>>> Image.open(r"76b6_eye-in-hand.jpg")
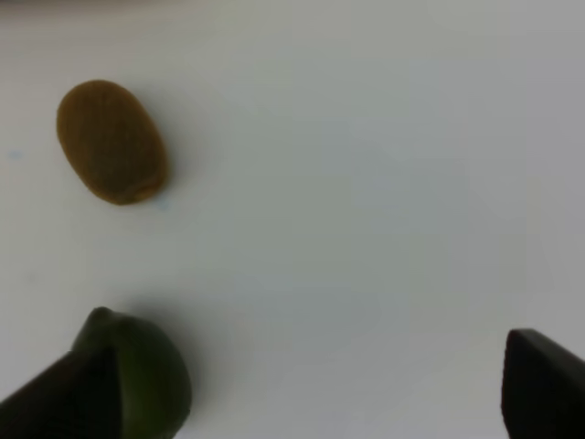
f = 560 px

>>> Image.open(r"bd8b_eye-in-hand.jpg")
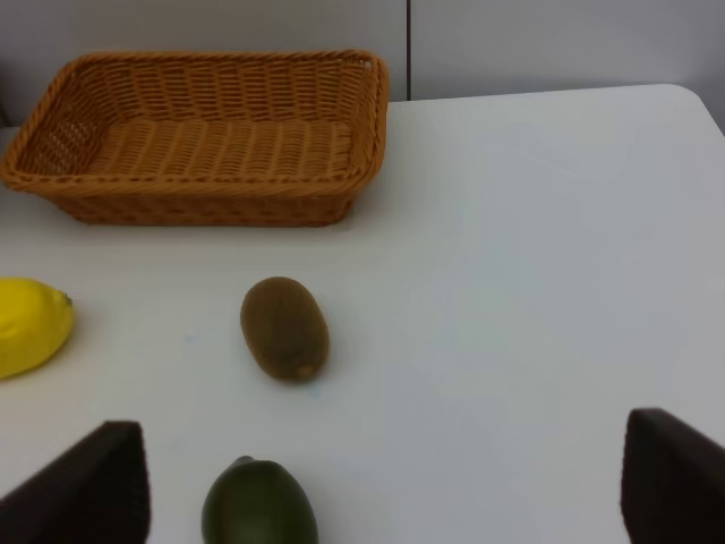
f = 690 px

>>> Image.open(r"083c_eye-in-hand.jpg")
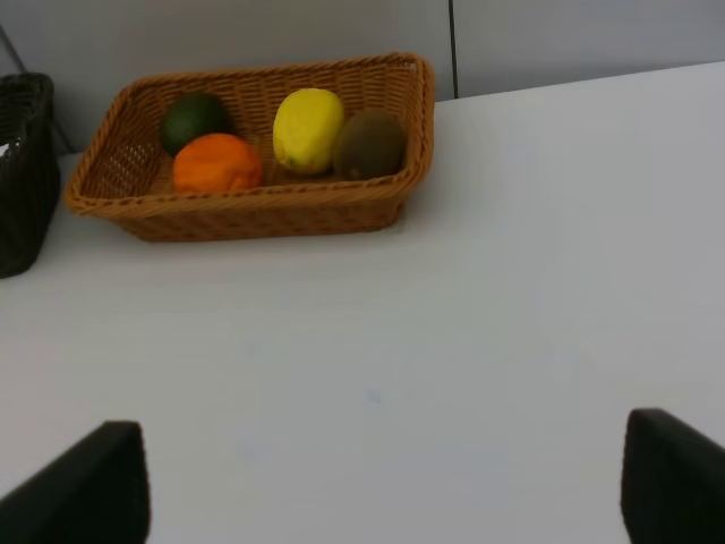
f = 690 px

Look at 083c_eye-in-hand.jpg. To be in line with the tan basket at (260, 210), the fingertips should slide 7 centimetres to the left.
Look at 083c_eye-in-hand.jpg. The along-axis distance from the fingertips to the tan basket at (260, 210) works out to 38 centimetres.
